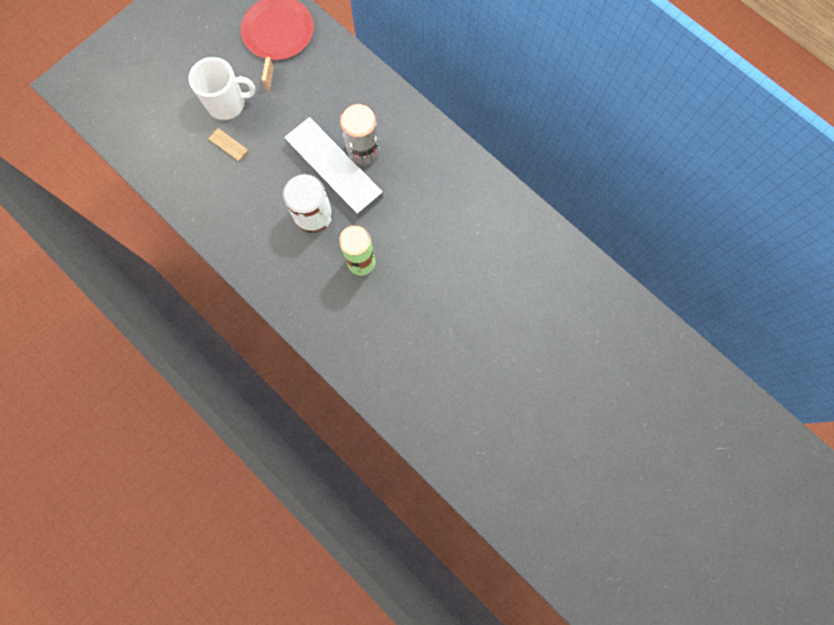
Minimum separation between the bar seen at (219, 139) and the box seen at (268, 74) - 12.6 cm
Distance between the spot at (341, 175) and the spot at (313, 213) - 12.8 cm
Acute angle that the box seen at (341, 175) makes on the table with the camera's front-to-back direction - 43°
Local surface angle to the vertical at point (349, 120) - 88°
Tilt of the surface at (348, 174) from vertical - 90°
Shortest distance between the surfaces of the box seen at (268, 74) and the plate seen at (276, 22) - 1.3 cm
